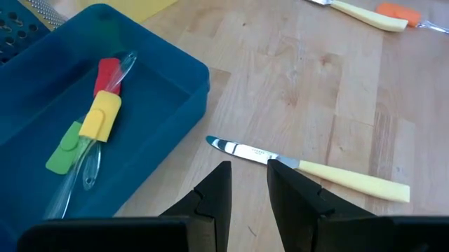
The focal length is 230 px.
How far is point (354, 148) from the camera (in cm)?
25.6
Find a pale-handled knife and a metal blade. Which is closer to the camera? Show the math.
Pale-handled knife: pixel (374, 186), depth: about 22.9 cm
Metal blade: pixel (242, 150), depth: about 25.6 cm
Comparison: 22.9 < 25.6
Closer: pale-handled knife
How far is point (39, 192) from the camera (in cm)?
24.2
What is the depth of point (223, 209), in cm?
7.1
